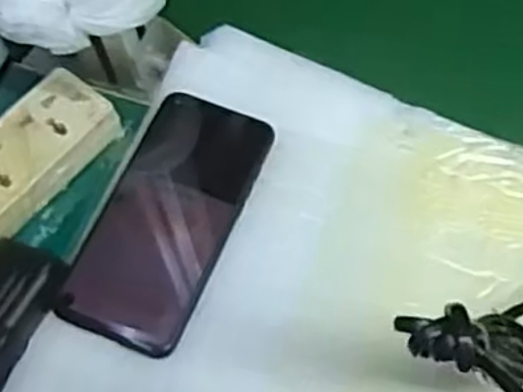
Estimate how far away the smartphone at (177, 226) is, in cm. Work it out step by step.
Opposite edges: (219, 106), (108, 338)
True size parallel to the image plane ≈ 15.4 cm
Size in the image = √((219 - 108)² + (338 - 106)²) = 257 px
Focal length ≈ 850 px
Distance from the camera = focal length · true size / size in the image = 850 · 15.4 / 257 = 50.9 cm
